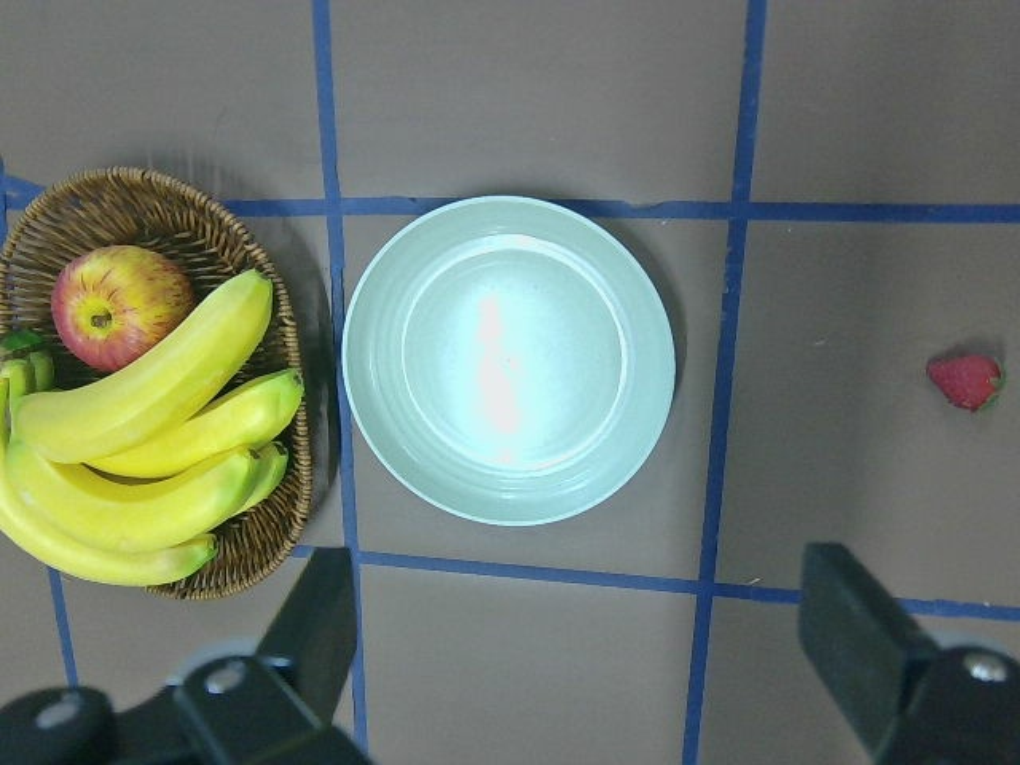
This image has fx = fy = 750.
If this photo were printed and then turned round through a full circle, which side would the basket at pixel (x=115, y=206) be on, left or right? Left
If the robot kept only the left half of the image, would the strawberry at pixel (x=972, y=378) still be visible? No
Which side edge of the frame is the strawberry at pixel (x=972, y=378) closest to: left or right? Right
